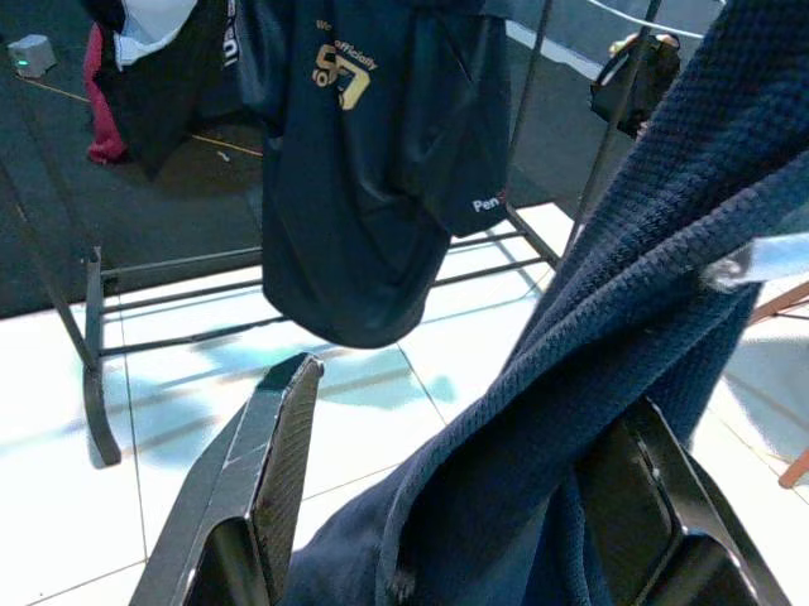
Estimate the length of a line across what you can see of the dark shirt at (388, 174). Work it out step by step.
True size ~ 34.0 cm
Opposite edges: (263, 174), (506, 174)
Size in the image = 506 - 263 = 243 px
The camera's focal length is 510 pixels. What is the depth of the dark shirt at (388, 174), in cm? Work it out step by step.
Distance from the camera = focal length * true size / size in the image = 510 * 34.0 / 243 = 71.4 cm
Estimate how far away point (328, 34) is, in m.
0.609
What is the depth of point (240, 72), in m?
0.643
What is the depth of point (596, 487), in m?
0.082
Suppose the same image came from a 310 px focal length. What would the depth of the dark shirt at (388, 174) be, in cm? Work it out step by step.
Distance from the camera = focal length * true size / size in the image = 310 * 34.0 / 243 = 43.4 cm
